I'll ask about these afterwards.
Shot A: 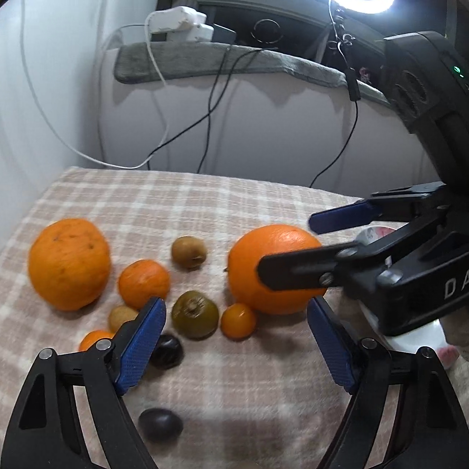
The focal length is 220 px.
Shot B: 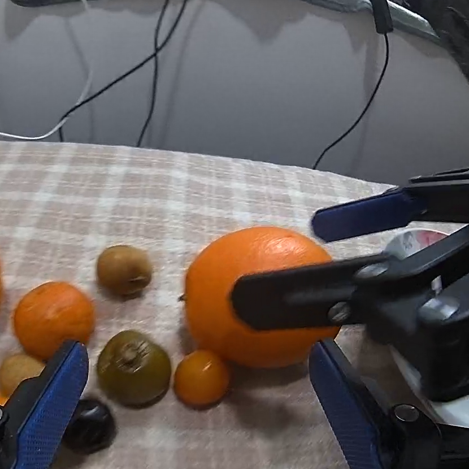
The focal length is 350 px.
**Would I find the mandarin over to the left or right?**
left

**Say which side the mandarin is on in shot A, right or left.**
left

